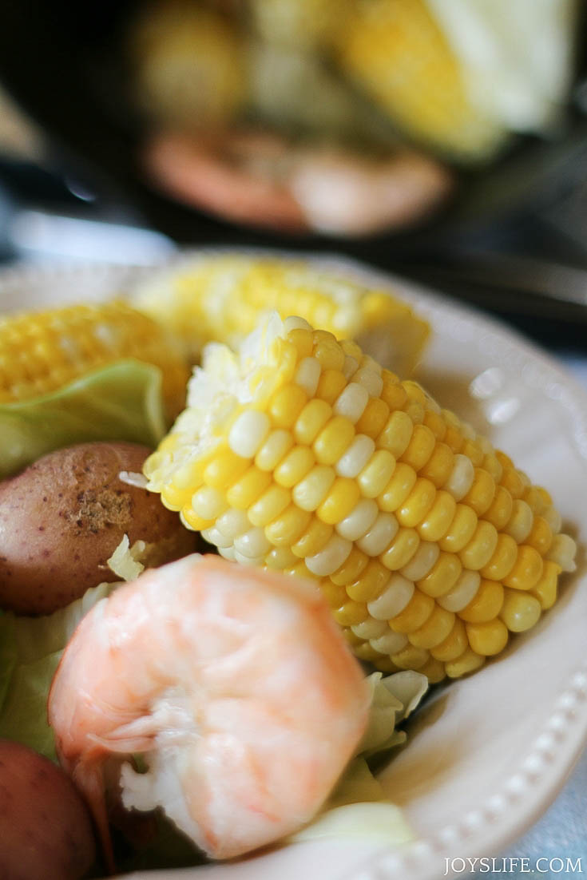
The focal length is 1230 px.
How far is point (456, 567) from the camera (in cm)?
21.7
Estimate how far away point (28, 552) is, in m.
0.227
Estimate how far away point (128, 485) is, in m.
0.235
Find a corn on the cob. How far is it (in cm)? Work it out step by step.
Pixel: (363, 499)
Endpoints: (191, 382), (540, 615)
Size in the image = sqrt((540 - 191)^2 + (615 - 382)^2) = 420 px
Actual size ≈ 7.4 cm
Distance from the camera = focal length * actual size / size in the image = 1230 * 7.4 / 420 = 21.7 cm
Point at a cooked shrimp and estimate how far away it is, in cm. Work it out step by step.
Pixel: (209, 700)
Endpoints: (53, 679), (365, 724)
Size in the image = sqrt((365 - 53)^2 + (724 - 679)^2) = 315 px
Actual size ≈ 4.8 cm
Distance from the camera = focal length * actual size / size in the image = 1230 * 4.8 / 315 = 18.7 cm
